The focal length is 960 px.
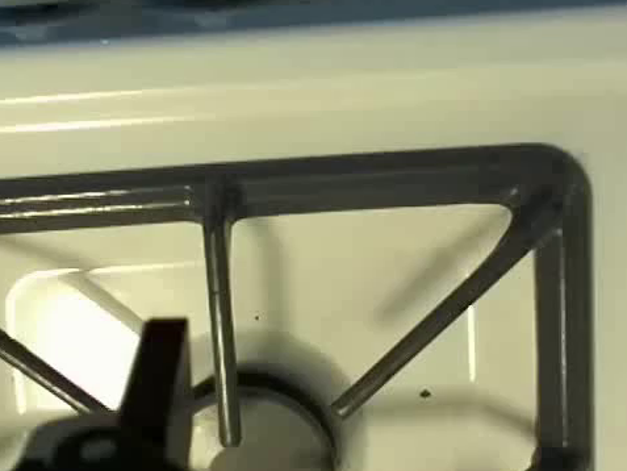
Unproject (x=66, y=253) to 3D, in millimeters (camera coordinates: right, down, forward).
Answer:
(-96, 7, 370)

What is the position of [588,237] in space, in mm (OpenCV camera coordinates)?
(98, 1, 350)

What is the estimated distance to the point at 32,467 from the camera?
0.387 feet

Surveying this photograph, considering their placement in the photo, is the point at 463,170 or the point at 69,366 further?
the point at 69,366

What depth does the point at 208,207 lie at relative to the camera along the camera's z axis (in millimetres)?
346

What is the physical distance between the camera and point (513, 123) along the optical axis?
1.140ft

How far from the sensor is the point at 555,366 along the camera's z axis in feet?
1.205

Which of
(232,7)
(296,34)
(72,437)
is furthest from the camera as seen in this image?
(232,7)

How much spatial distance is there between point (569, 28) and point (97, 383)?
0.735 feet

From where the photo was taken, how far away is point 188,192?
0.347 metres

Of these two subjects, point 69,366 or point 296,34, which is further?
point 69,366

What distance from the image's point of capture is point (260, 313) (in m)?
0.385

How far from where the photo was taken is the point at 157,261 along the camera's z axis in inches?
14.71

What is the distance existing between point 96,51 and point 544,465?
0.726ft

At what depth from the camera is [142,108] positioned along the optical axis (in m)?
0.340

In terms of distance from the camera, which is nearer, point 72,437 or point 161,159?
point 72,437

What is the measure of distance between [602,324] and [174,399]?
0.855ft

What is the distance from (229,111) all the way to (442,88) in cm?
7.6

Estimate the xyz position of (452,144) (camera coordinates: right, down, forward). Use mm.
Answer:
(50, -33, 349)

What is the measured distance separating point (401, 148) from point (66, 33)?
130 mm

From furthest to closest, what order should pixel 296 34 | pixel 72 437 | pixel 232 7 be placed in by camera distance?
pixel 232 7 > pixel 296 34 > pixel 72 437

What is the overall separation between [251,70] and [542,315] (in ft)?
0.482

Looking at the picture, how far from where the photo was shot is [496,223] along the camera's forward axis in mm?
376
